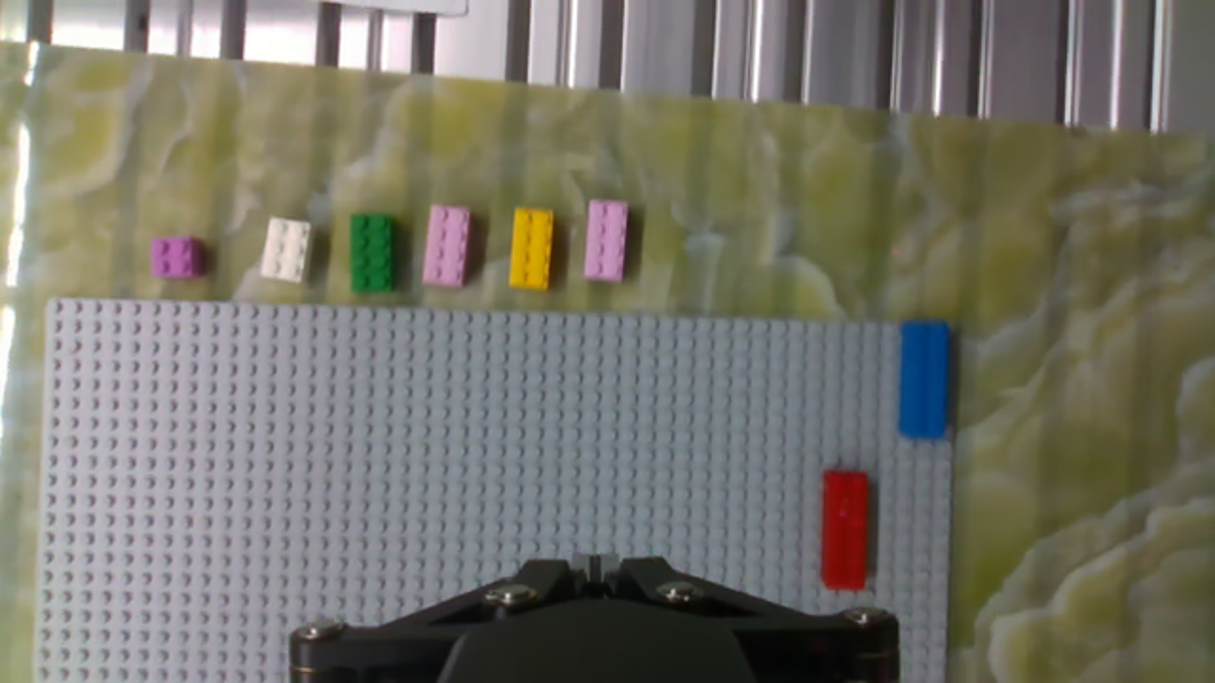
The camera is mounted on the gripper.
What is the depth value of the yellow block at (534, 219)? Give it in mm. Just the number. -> 357
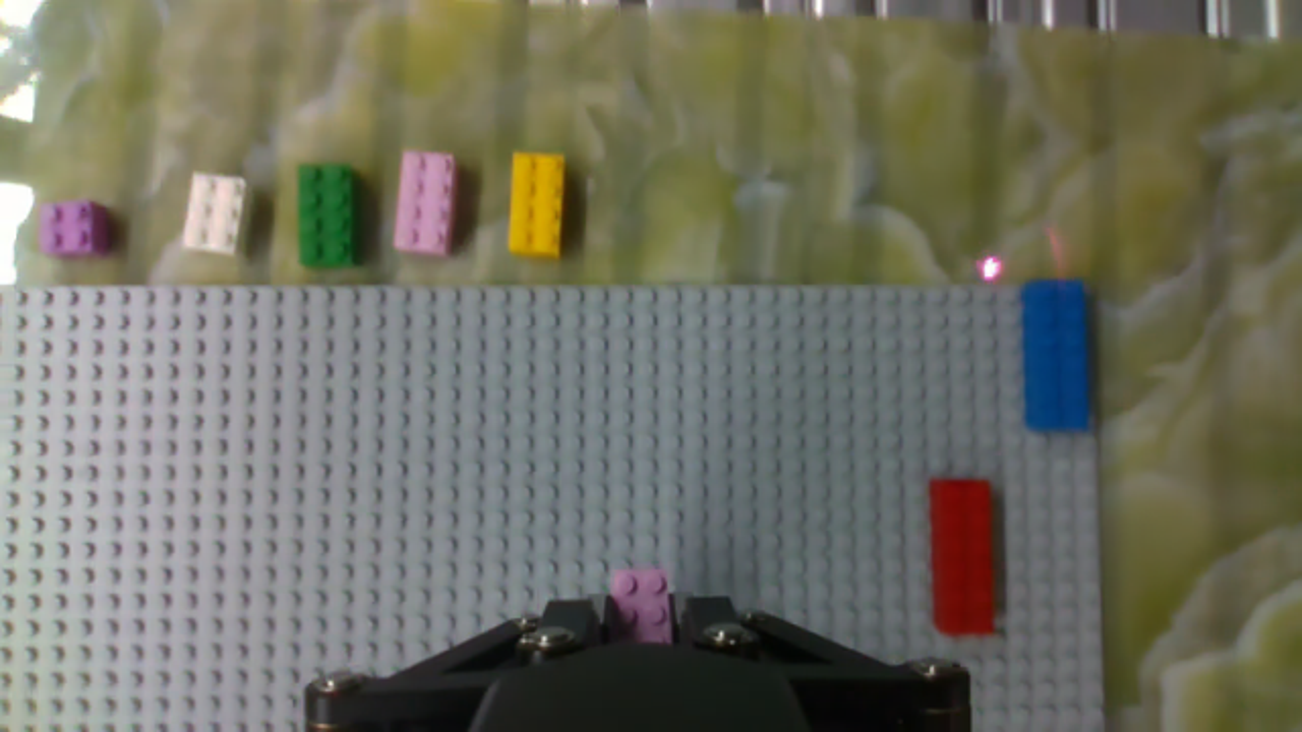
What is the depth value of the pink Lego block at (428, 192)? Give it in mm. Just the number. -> 293
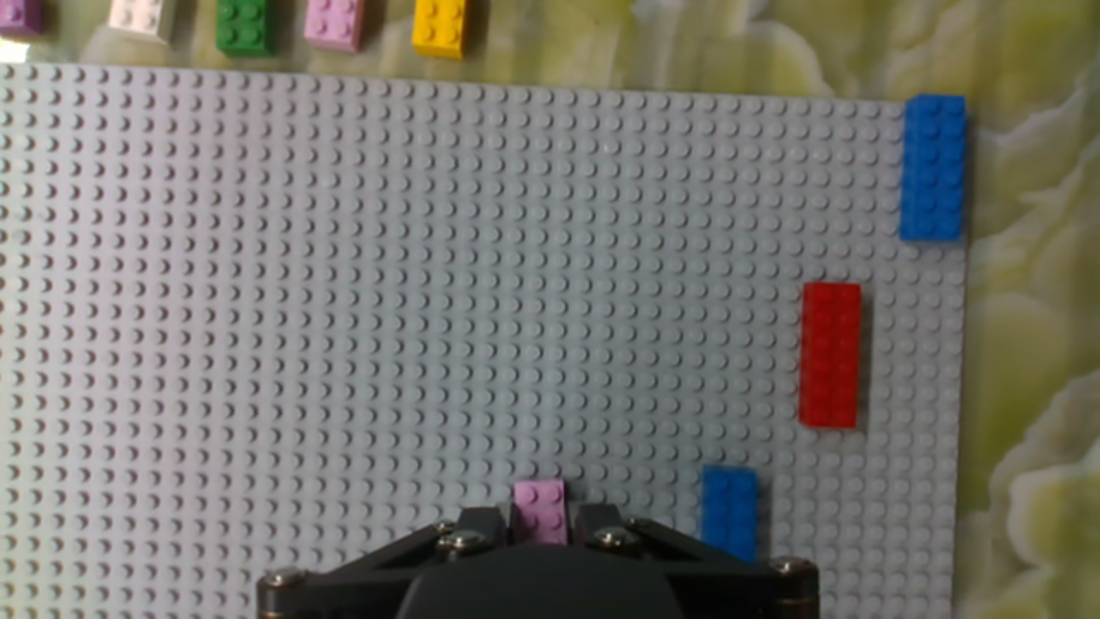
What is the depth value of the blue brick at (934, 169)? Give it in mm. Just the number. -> 258
